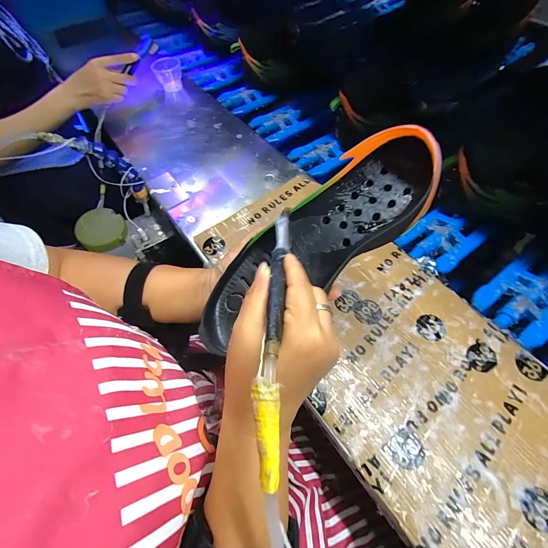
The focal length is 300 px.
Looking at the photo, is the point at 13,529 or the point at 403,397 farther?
the point at 403,397

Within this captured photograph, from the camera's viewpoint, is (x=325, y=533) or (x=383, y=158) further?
(x=325, y=533)

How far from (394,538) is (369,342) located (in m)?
0.298

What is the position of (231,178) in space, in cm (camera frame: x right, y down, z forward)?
(-7.7, -17.4, 55.2)

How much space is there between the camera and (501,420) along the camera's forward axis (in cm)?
31.7

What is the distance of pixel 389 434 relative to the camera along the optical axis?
1.040 feet

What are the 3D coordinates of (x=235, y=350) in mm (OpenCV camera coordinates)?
(-25, 50, 197)

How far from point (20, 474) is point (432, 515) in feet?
1.067

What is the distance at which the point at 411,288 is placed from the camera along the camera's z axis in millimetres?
401

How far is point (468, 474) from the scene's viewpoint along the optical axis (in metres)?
0.295

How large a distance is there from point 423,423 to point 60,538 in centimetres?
31.6

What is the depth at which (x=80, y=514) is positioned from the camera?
0.139 meters

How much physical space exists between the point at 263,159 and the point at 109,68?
1.187 ft

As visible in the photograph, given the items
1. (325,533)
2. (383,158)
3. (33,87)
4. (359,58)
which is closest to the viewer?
(383,158)

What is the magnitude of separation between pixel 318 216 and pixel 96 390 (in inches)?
8.90

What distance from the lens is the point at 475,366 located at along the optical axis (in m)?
0.346

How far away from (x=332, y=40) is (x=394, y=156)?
0.856 meters

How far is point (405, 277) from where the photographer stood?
410 mm

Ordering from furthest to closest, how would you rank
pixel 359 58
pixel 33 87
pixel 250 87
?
1. pixel 359 58
2. pixel 250 87
3. pixel 33 87

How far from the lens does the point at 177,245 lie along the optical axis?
549mm

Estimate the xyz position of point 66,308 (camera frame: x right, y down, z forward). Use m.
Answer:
(-0.138, 0.023, 0.203)

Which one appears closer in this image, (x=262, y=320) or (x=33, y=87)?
(x=262, y=320)

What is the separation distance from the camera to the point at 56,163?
2.312 ft
